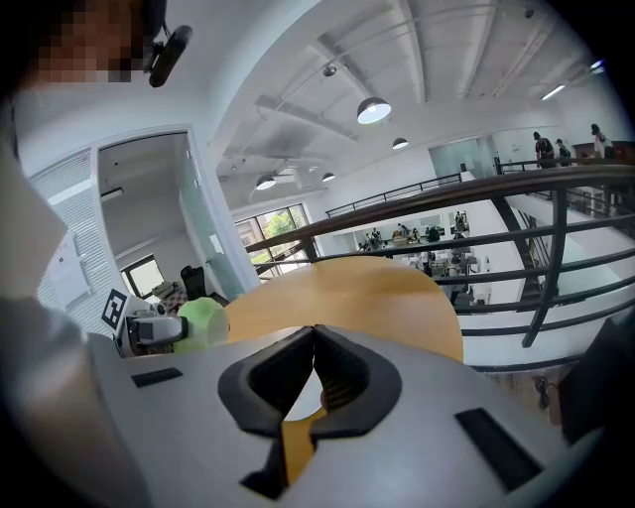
(1) Estimate the camera's range to the spot at pixel [356, 218].
a. 0.72 meters
b. 1.12 meters
Solution: a. 0.72 meters
(2) Calculate the distance from the spot at pixel [185, 227] to the spot at pixel [271, 205].
a. 5.78 meters
b. 3.04 meters
Solution: b. 3.04 meters
(3) How far away does the spot at pixel [271, 205] sit from the point where this was shot?
a. 5.40 meters
b. 2.78 meters
Solution: a. 5.40 meters
